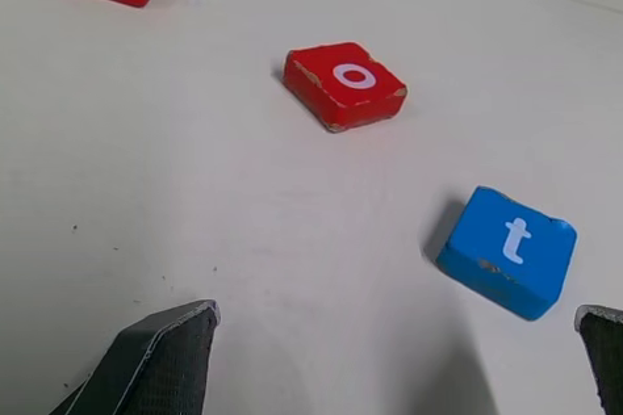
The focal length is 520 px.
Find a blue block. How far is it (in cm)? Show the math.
Pixel: (507, 252)
Opposite edges: (458, 222), (564, 280)
Size in the image = √((564 - 458)² + (280 - 222)²) = 121 px
True size ≈ 3.1 cm
Distance from the camera = focal length × true size / size in the image = 520 × 3.1 / 121 = 13.3 cm
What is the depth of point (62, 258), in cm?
12.2
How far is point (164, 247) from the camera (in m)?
0.131
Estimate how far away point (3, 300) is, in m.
0.112
